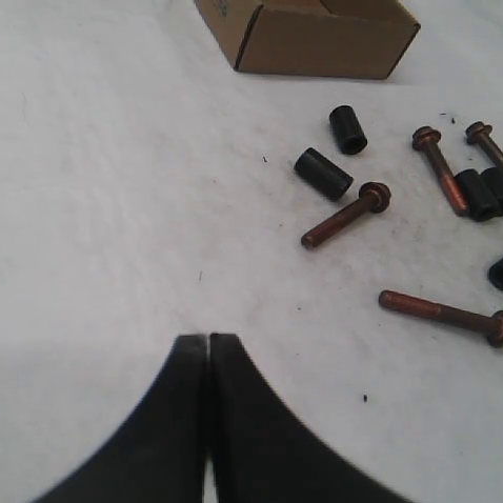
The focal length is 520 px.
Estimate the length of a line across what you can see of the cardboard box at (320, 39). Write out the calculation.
Physical size ≈ 15.4 cm
Edges: (217, 39), (413, 39)
Size in the image = 413 - 217 = 196 px
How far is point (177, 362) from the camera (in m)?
0.100
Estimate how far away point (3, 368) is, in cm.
19.3
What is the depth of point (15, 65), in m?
0.312
